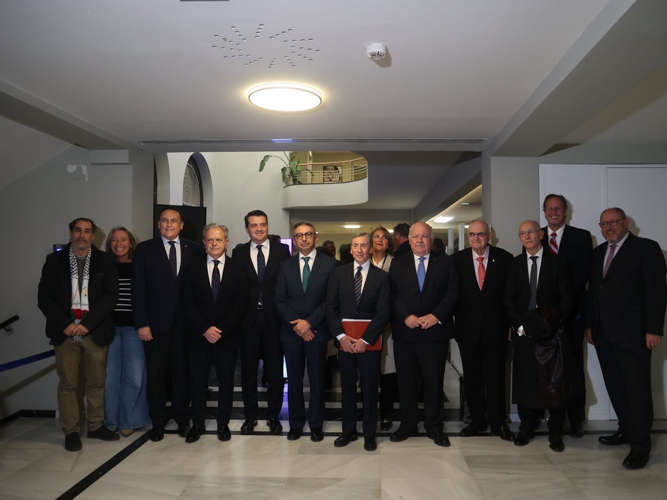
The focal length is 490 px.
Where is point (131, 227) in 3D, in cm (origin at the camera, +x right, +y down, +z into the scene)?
(-205, -23, 501)

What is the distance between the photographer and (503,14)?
2477 millimetres

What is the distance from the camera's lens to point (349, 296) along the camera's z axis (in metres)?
3.81

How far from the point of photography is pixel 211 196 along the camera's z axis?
9.96 m

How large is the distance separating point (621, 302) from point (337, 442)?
2.38 meters

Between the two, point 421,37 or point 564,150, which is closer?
point 421,37

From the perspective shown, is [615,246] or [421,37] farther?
[615,246]

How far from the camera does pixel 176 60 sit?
10.1 feet

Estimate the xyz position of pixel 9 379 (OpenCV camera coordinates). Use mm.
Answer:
(-3211, 1286, 4918)

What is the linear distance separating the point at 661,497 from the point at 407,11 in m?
3.26

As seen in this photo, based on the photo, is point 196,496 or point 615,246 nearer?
point 196,496

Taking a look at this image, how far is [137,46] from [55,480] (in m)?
2.87

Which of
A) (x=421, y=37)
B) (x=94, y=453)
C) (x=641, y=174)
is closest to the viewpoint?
(x=421, y=37)

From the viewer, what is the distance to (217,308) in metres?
3.92

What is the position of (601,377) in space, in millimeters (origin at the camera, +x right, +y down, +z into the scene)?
(2590, 1228, 4722)

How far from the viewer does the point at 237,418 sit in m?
4.62

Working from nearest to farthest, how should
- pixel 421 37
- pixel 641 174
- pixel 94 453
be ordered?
pixel 421 37, pixel 94 453, pixel 641 174

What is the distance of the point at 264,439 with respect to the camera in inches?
159

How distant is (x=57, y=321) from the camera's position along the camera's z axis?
3.81 m

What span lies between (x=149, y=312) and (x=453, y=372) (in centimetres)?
407

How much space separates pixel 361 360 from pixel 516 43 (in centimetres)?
245

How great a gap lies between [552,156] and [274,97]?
9.58 feet

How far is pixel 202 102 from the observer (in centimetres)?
386
